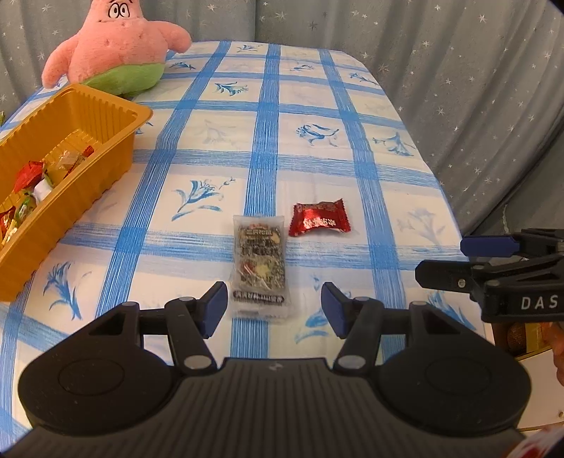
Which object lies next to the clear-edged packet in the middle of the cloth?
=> A small item in a shiny red wrapper lies next to the packet.
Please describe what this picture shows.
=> A black gripper is positioned in front of a clear-edged packet and a red wrapped item on a blue and white patterned cloth, with an orange-yellow bin and a pink plush toy nearby.
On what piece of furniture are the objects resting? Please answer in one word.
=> Table
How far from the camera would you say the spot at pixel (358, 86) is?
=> approx. 0.421 m
